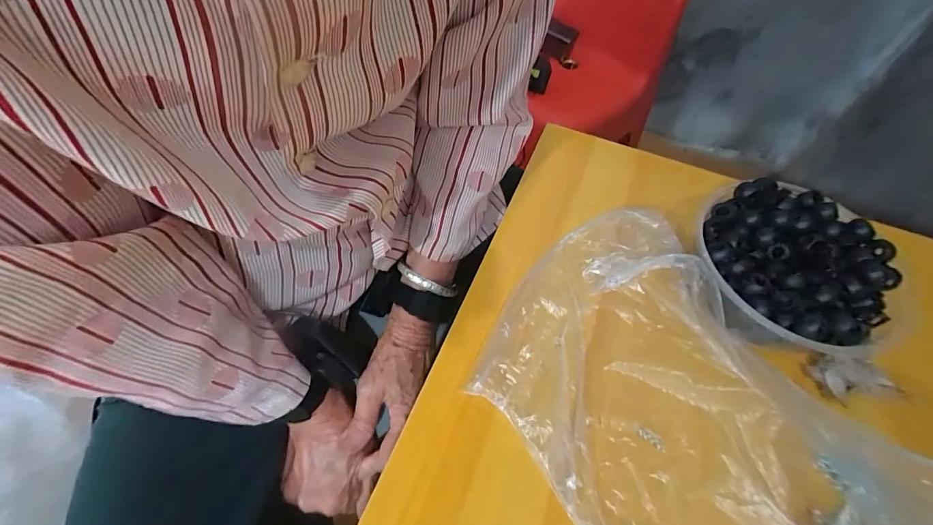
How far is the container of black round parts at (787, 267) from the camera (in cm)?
29.2
